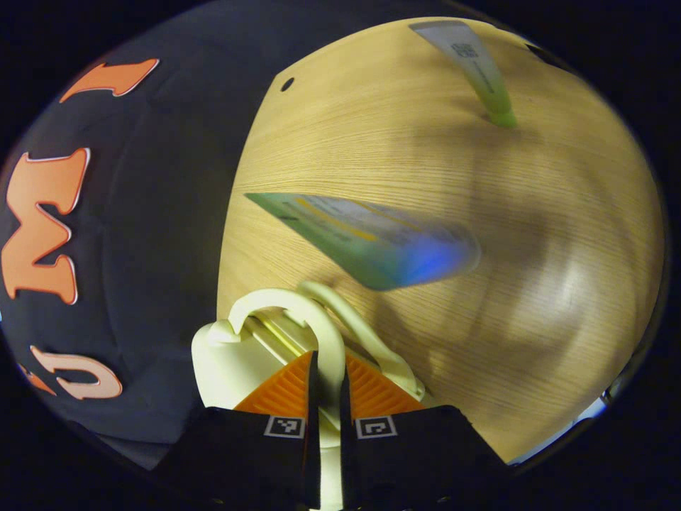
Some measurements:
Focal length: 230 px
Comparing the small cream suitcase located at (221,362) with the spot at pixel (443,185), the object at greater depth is the spot at pixel (443,185).
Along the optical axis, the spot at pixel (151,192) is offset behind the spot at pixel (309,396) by two hundred fifty-nine millimetres.
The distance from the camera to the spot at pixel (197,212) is four hundred fifty-five millimetres.
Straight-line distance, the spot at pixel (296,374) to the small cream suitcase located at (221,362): ninety-four millimetres.
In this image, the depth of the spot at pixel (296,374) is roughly one hundred fourteen millimetres.
